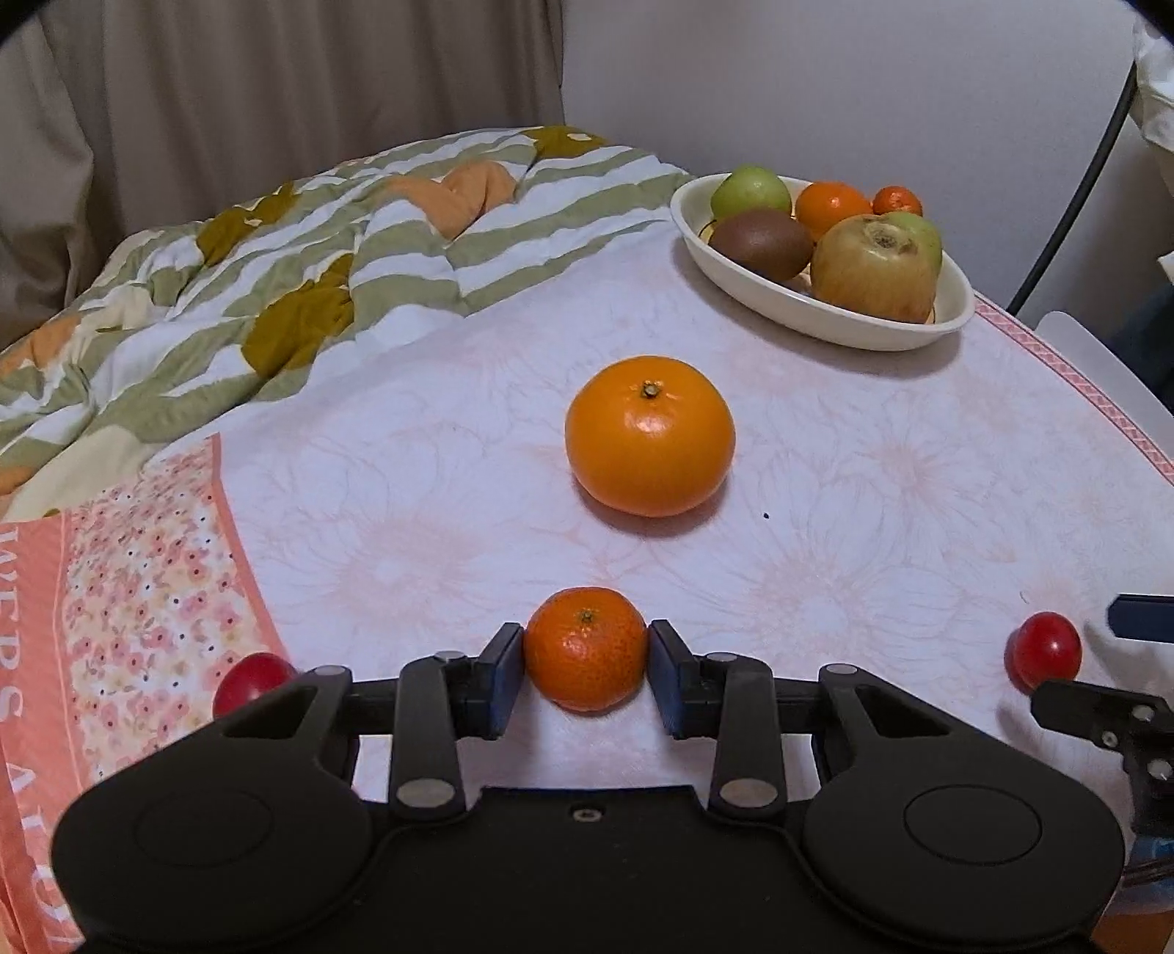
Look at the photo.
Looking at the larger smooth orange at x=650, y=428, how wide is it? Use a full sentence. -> In reality, the larger smooth orange at x=650, y=428 is 2.3 in wide.
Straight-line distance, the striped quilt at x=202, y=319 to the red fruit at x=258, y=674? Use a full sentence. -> The actual distance between the striped quilt at x=202, y=319 and the red fruit at x=258, y=674 is close to 26.2 in.
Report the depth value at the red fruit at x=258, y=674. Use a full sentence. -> The depth of the red fruit at x=258, y=674 is 5.5 in.
